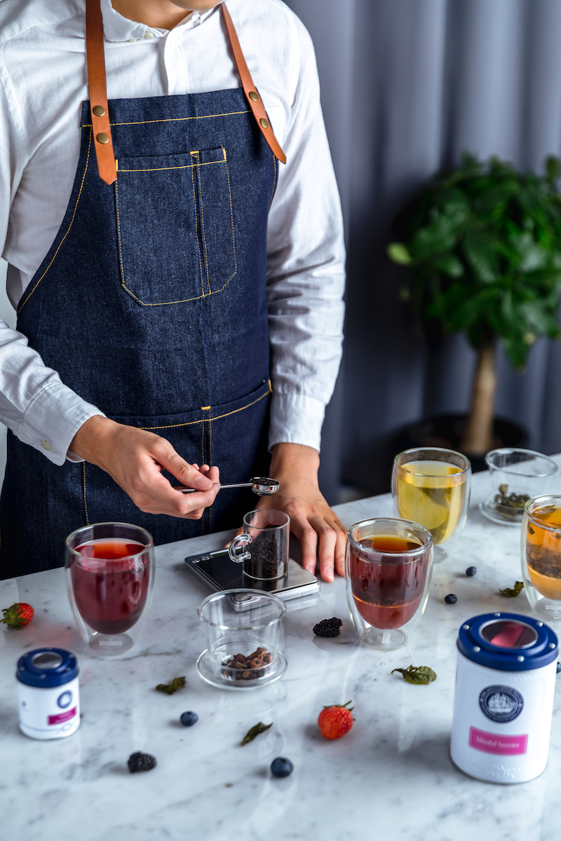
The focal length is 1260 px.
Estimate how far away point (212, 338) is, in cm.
149.6
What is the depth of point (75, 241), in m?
1.396
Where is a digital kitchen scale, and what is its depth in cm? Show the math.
Pixel: (235, 576)
Endpoints: (185, 563), (318, 588)
Size in pixels = √((318 - 185)² + (588 - 563)²) = 135 px
Physical size ≈ 13.5 cm
Depth = focal length × physical size / size in pixels = 1260 × 13.5 / 135 = 126.0 cm
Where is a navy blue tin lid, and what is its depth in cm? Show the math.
Pixel: (47, 668)
Endpoints: (17, 670), (77, 664)
Size in pixels = √((77 - 17)² + (670 - 664)²) = 60 px
Physical size ≈ 5.0 cm
Depth = focal length × physical size / size in pixels = 1260 × 5.0 / 60 = 105.0 cm
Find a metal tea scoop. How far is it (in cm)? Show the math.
Pixel: (252, 483)
Endpoints: (174, 488), (279, 484)
Size in pixels = √((279 - 174)² + (488 - 484)²) = 105 px
Physical size ≈ 11.5 cm
Depth = focal length × physical size / size in pixels = 1260 × 11.5 / 105 = 138.0 cm
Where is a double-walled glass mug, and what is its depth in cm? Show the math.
Pixel: (109, 584)
Endpoints: (109, 523), (109, 656)
Size in pixels = 656 - 523 = 133 px
Physical size ≈ 12.0 cm
Depth = focal length × physical size / size in pixels = 1260 × 12.0 / 133 = 113.7 cm
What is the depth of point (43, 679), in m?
1.015
